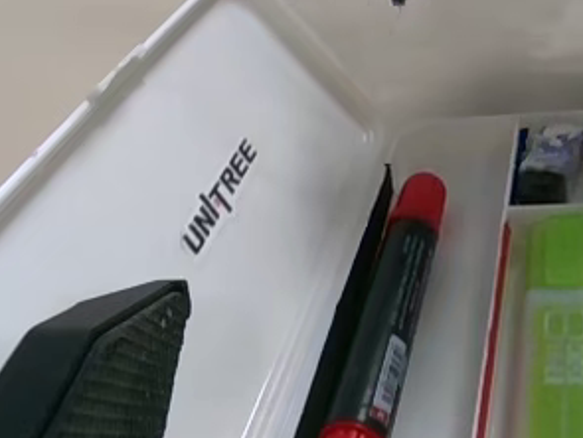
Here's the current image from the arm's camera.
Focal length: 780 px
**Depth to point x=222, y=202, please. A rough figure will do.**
24cm

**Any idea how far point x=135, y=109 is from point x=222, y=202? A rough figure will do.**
4cm

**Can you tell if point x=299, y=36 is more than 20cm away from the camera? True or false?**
true

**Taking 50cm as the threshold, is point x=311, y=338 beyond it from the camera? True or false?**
false

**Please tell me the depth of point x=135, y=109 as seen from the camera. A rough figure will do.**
23cm

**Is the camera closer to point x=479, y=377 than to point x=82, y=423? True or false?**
false

